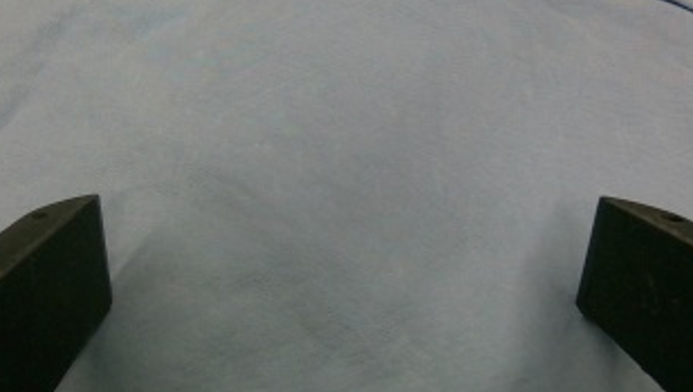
Operator: between the spot at 662,283 and the spot at 368,330 which is further from camera
Robot: the spot at 368,330
Operator: between the spot at 52,366 and the spot at 599,148 which is further from camera
Robot: the spot at 599,148
Operator: between the spot at 687,213 and the spot at 39,278 which is further from camera
Robot: the spot at 687,213
Operator: camera to the spot at 478,366 distance pls
(in cm)
Robot: 9.8 centimetres
Operator: In three-dimensional space, how far apart are the spot at 687,213 and the spot at 478,366, in cm?
Robot: 6.2 centimetres
Operator: Q: distance between the spot at 368,330 and the spot at 52,366, in cm?
Robot: 5.7 centimetres
